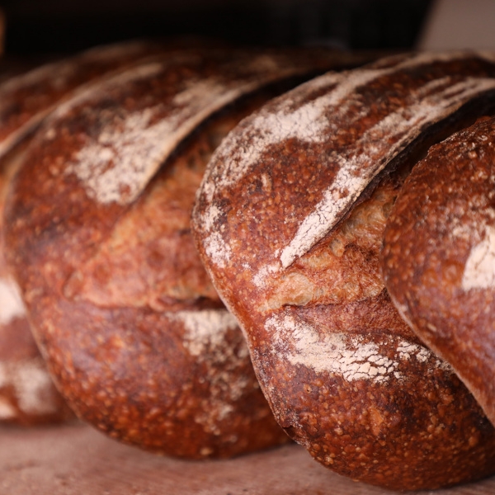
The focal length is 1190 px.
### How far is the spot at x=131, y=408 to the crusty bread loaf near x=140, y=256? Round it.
0.05 metres

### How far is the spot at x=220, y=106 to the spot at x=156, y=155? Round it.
0.03 metres

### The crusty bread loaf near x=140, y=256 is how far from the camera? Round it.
0.36 metres

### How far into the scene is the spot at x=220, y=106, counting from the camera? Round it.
0.37 metres

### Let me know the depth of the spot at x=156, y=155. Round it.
0.36 metres

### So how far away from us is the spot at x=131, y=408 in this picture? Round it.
0.36 metres

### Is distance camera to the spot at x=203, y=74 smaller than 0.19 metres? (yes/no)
No

